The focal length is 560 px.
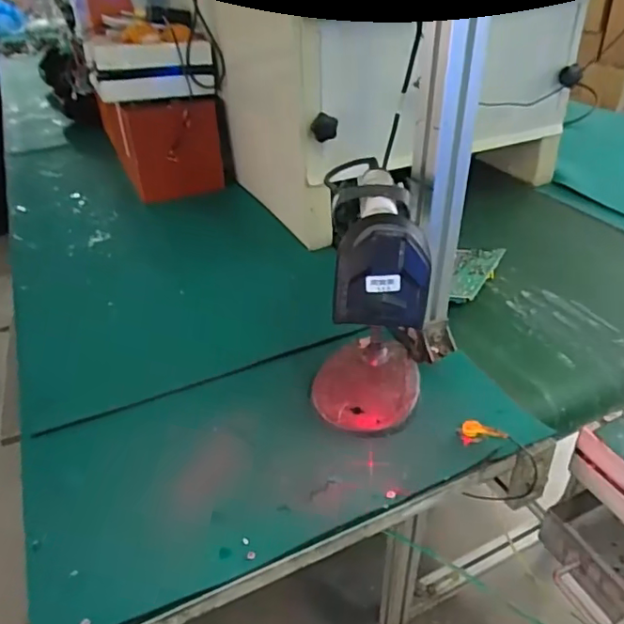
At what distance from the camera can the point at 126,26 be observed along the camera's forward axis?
938 mm

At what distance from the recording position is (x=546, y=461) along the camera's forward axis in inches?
20.35

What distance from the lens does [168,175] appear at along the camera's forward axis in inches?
38.56

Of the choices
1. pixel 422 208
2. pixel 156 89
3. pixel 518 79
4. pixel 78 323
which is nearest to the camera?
pixel 422 208

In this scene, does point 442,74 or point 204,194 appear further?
point 204,194

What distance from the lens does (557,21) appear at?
2.653 feet

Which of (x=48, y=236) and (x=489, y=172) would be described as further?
(x=489, y=172)

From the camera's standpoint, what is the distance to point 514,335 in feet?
2.13

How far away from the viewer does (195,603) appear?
404 mm

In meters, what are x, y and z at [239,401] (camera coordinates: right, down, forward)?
(-0.074, 0.091, 0.562)

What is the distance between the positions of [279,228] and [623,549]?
0.62 meters

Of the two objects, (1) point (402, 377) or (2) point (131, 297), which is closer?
(1) point (402, 377)

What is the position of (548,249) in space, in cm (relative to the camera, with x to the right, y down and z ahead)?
(37.6, -9.9, 88.3)

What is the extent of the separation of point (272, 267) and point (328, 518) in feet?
1.43

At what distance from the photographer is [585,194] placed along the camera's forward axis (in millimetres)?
942

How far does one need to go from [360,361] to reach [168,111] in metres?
0.61

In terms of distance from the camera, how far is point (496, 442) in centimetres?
50.1

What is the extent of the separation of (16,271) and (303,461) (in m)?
0.54

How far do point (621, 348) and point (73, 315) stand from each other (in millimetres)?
623

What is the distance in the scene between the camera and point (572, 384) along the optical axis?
0.58 metres

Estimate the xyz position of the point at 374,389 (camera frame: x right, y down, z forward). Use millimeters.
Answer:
(62, 77, 551)

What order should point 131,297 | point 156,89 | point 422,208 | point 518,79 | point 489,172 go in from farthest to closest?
1. point 489,172
2. point 156,89
3. point 518,79
4. point 131,297
5. point 422,208

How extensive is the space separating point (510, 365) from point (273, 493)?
30.1 cm
